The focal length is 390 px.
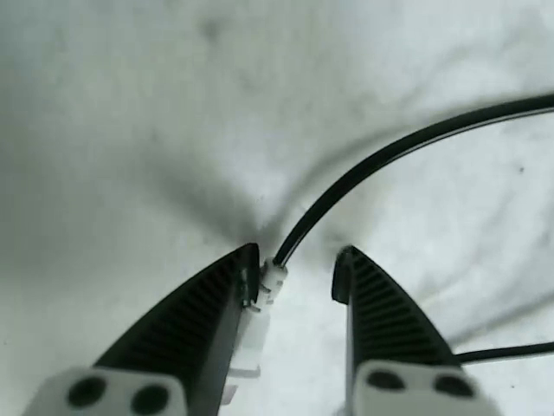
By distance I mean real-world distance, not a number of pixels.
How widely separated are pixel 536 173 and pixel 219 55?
9.5 cm

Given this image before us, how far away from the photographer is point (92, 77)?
0.337 ft

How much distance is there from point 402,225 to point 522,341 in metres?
0.067

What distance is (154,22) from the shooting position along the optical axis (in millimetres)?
97

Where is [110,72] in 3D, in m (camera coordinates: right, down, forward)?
(-0.045, -0.035, 0.102)

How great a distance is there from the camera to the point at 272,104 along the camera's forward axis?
105mm

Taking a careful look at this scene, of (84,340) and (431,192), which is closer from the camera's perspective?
(431,192)

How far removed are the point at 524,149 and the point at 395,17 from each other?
0.171 ft

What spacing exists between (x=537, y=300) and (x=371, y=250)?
61mm

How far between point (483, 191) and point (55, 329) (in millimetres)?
149

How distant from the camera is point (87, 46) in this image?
9.9 centimetres

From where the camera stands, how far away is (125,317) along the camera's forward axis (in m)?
0.135

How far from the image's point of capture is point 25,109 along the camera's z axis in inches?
4.18

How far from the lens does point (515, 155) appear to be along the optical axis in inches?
4.36

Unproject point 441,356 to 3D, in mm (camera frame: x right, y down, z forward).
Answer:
(33, 31, 83)

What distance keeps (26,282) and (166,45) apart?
91 mm

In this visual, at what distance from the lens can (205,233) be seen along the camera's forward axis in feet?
0.399

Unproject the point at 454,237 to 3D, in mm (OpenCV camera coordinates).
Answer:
(53, 9, 122)

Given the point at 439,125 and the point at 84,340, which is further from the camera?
the point at 84,340

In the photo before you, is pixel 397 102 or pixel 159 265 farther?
pixel 159 265

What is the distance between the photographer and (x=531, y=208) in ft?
0.386
